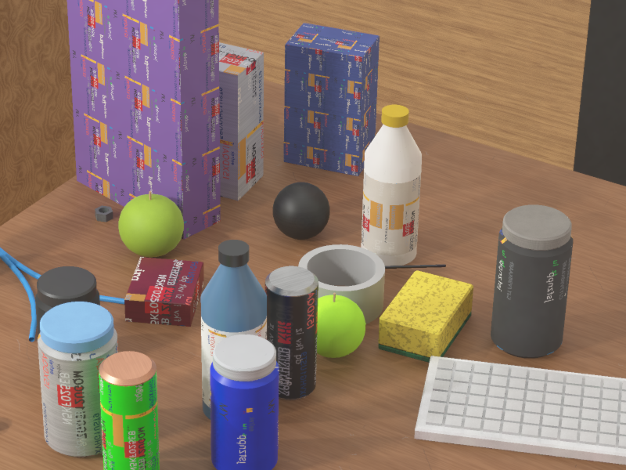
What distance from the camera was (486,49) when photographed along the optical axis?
469.8 cm

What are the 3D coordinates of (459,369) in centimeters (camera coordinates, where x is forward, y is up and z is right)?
(192.7, -13.9, 15.2)

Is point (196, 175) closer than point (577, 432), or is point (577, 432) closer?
point (577, 432)

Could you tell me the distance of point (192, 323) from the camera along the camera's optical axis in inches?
79.49

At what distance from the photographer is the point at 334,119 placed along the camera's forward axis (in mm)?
2272

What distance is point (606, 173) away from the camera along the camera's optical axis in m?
3.640

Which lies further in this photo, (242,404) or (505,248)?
(505,248)

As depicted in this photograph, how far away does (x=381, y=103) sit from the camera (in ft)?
14.561

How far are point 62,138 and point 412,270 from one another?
73.4 cm

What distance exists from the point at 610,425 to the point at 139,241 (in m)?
0.578

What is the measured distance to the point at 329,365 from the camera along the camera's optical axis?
195.8 centimetres

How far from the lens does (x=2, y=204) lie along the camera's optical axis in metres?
2.575

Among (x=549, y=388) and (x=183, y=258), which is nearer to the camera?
(x=549, y=388)

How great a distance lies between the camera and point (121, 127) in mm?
2170

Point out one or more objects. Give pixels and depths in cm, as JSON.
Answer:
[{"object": "bottle", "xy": [392, 190], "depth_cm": 207.3}]

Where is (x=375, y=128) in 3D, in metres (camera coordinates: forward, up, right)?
(2.332, 0.134, 0.078)

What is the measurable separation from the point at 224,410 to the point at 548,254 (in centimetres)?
38.7

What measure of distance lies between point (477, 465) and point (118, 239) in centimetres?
56.4
